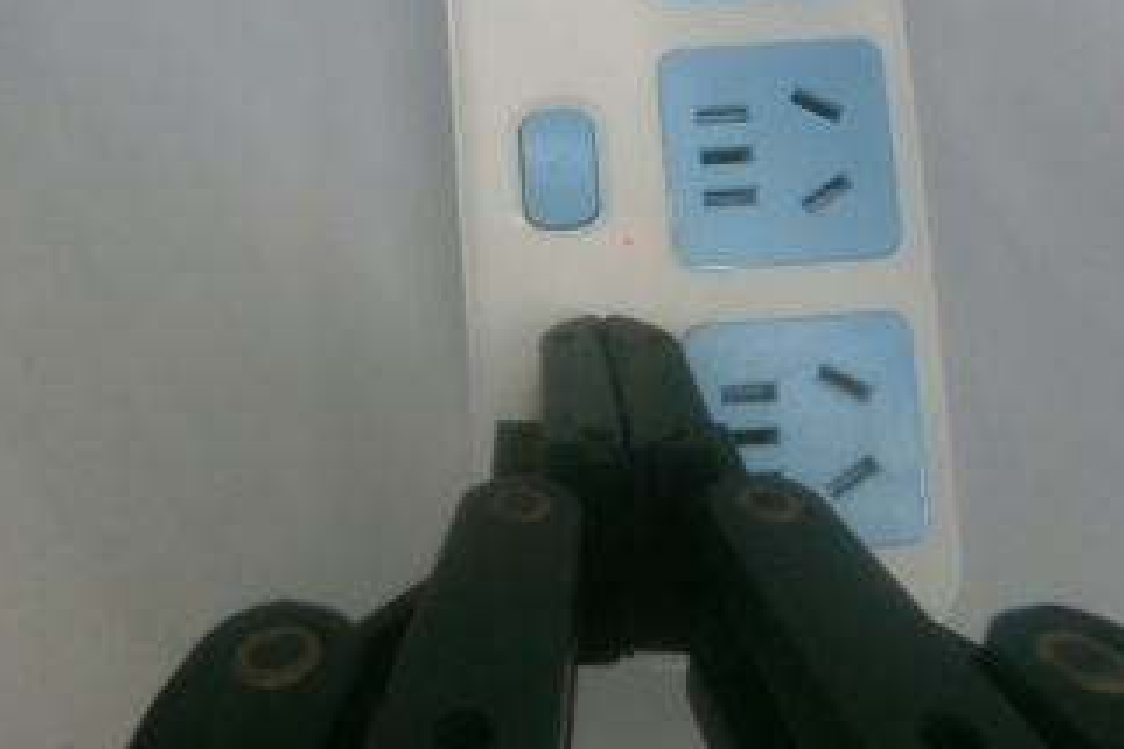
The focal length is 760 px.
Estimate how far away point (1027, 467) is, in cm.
14.0
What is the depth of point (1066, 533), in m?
0.139
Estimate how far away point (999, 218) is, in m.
0.143
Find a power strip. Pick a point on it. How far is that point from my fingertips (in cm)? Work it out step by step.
Where the fingertips would meet: at (594, 373), depth ≈ 11.2 cm
Power strip: at (691, 197), depth ≈ 11.6 cm
Forward = object depth − fingertip depth = 11.6 − 11.2 = 0.4 cm
Right of the fingertips ≈ 1.5 cm
Down from the fingertips ≈ -2.6 cm
Straight-line distance = √(forward² + right² + down²) = √(0.4² + 1.5² + (-2.6)²) = 3.0 cm
